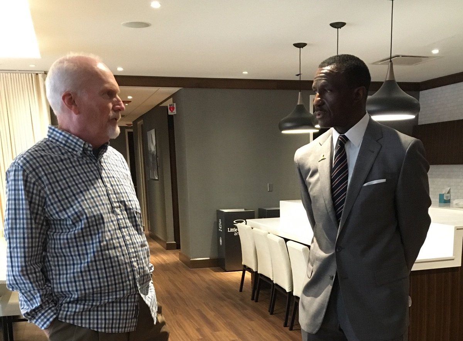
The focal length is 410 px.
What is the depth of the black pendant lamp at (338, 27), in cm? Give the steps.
Edges: (345, 22), (336, 55)
True size ≈ 30.5 cm
Size in pixels = √((345 − 336)² + (55 − 22)²) = 34 px
Depth = focal length × true size / size in pixels = 410 × 30.5 / 34 = 367.8 cm
